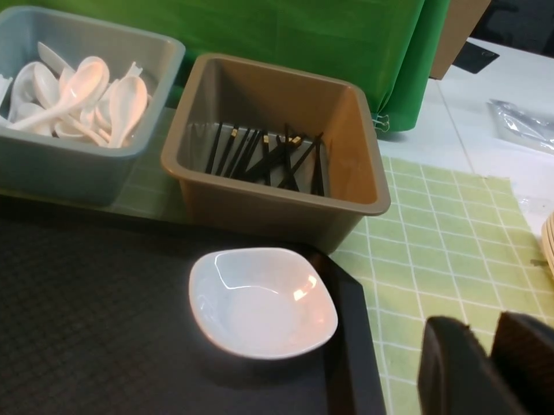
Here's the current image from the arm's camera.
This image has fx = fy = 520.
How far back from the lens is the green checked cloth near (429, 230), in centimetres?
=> Roughly 64.8 centimetres
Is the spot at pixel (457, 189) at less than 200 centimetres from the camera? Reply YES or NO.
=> YES
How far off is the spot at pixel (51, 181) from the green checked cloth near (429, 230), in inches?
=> Roughly 17.1 inches
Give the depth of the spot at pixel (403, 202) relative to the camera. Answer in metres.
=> Roughly 0.692 metres
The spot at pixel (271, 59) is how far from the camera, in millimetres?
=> Roughly 738 millimetres
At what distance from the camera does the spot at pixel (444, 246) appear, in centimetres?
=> Roughly 62.5 centimetres
